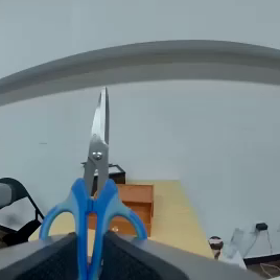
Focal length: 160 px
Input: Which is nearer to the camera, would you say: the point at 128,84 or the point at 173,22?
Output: The point at 173,22
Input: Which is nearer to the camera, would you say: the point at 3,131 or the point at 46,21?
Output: The point at 46,21
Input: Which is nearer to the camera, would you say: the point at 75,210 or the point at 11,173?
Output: The point at 75,210
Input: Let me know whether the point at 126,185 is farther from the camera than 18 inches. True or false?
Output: True
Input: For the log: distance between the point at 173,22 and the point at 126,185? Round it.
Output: 33 inches
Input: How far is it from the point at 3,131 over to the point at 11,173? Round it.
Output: 16 inches
